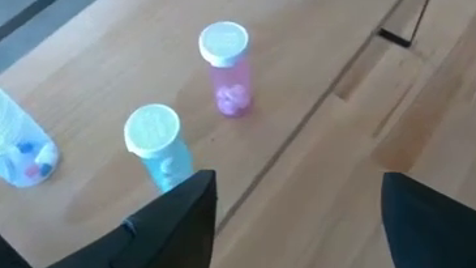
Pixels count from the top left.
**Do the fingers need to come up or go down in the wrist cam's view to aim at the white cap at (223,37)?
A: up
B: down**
A

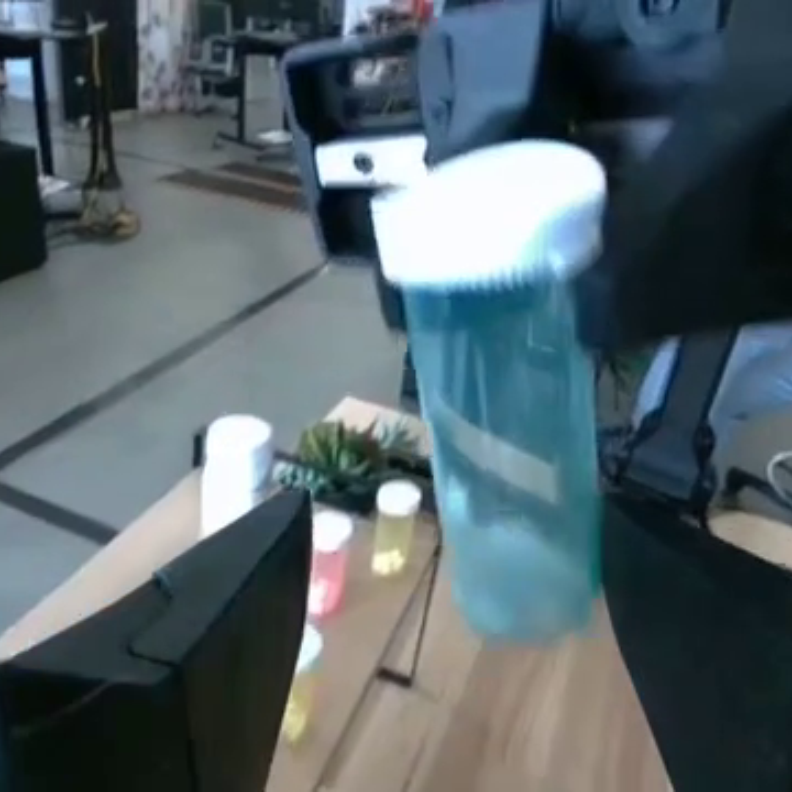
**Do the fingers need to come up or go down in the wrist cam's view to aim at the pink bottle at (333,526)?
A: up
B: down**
B

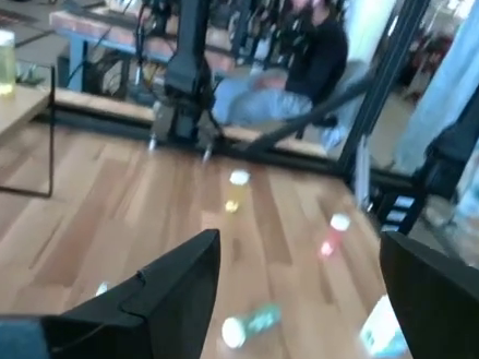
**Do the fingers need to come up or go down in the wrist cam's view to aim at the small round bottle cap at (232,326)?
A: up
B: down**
B

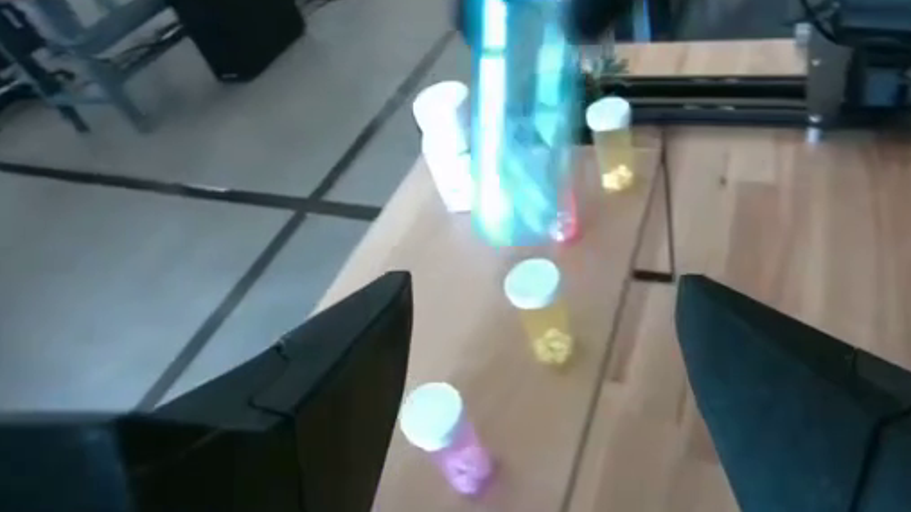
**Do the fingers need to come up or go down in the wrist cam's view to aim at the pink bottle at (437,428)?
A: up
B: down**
B

